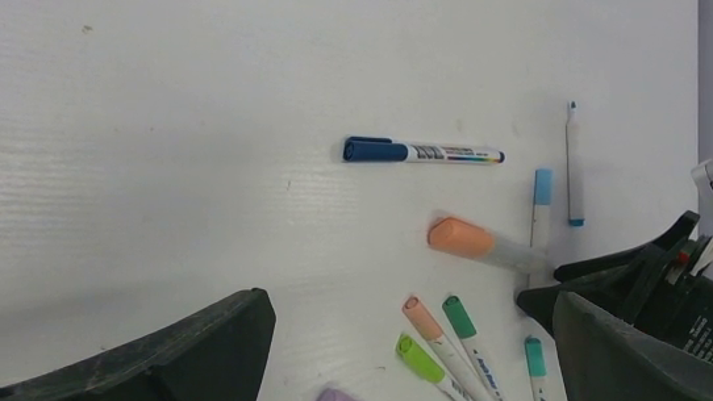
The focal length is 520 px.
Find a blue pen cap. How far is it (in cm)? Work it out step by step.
Location: (533, 345)
Endpoints: (531, 336), (538, 376)
Span in pixels = sqrt((538 - 531)^2 + (376 - 336)^2) = 41 px
Physical span ≈ 3.4 cm
Distance from the camera = focal length * physical span / span in pixels = 520 * 3.4 / 41 = 43.1 cm
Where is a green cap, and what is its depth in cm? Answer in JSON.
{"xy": [416, 358], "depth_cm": 31.7}
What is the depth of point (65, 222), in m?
0.19
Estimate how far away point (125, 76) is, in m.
0.21
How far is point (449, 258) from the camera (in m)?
0.35
